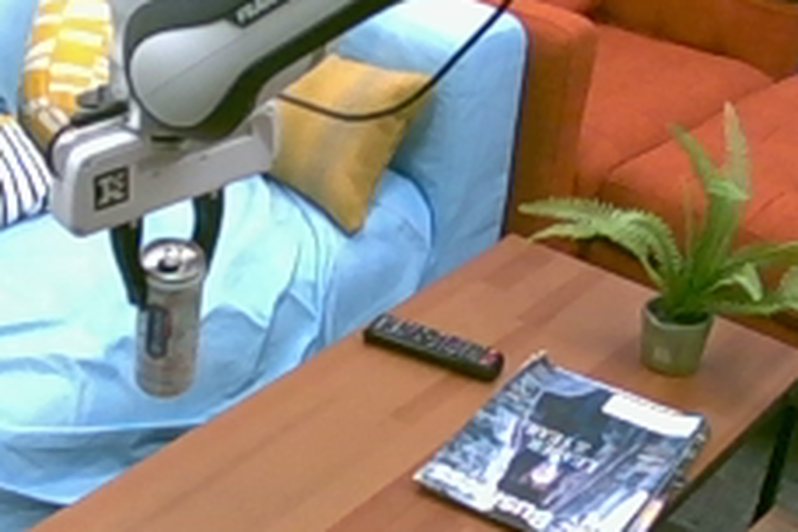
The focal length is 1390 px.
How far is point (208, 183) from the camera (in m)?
1.12
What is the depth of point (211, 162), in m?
1.11
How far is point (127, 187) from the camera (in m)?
1.07
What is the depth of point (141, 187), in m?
1.08
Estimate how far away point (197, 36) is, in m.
0.87
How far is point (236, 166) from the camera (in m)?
1.13
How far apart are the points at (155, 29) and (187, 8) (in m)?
0.03
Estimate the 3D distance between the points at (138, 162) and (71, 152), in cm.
5.7
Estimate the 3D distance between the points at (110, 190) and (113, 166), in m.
0.02
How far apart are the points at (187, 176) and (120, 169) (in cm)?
6.4
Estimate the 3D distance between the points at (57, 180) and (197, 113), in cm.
19.4
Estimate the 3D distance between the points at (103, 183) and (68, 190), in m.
0.03
